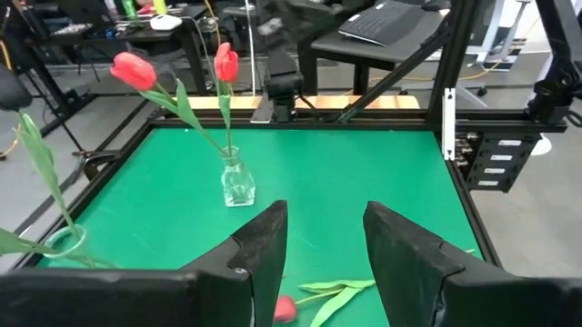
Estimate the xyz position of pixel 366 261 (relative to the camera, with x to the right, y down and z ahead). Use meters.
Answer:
(0.111, 0.146, 0.454)

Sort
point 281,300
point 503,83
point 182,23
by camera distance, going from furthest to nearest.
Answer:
point 503,83 → point 182,23 → point 281,300

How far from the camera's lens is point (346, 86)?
8.470 feet

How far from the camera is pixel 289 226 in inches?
20.31

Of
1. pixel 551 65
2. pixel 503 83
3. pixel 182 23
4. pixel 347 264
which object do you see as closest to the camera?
pixel 347 264

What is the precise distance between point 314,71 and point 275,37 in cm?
76.0

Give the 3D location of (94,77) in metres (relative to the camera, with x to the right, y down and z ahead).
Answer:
(-2.276, -1.014, 3.326)

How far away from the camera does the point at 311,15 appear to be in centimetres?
36.3

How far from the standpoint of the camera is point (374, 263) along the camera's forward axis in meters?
0.09

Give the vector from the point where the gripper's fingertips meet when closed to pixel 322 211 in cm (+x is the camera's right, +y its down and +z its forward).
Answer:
(4.2, 6.2, 42.6)

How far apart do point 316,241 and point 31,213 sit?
2.09m

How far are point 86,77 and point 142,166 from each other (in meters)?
3.51

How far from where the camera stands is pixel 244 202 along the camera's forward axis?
21.95 inches

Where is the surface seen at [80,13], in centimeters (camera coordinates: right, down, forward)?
(-149.7, -107.8, 204.6)

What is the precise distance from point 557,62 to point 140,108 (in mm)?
2883

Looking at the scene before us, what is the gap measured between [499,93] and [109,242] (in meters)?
2.74

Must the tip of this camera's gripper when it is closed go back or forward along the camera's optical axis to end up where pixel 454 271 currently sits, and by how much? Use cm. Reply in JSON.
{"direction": "back", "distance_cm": 4.9}

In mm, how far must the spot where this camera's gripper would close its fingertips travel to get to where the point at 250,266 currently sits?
51

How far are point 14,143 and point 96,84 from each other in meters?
1.08

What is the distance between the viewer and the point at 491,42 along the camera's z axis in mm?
1813

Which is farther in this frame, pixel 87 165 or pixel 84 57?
pixel 84 57

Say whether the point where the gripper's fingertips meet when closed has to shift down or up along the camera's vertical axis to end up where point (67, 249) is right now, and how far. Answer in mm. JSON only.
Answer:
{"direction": "down", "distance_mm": 78}

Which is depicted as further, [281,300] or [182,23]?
[182,23]

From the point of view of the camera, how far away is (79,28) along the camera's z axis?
1.99 meters

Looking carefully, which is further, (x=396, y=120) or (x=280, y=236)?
(x=396, y=120)

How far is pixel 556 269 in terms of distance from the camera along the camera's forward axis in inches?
48.06

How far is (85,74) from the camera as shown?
11.164ft
